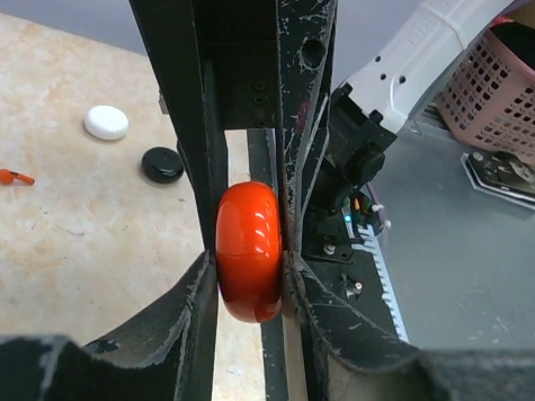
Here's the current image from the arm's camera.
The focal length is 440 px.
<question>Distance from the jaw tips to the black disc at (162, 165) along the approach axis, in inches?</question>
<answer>around 10.6in</answer>
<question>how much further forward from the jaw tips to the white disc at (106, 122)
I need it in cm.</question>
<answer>around 31.6cm</answer>
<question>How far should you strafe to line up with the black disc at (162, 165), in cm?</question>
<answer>left by 9.9cm</answer>
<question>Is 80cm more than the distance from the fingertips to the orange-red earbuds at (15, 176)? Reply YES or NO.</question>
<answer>YES</answer>
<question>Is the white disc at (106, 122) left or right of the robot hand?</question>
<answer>left</answer>
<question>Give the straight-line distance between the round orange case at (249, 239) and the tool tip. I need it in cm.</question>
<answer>around 1.7cm</answer>
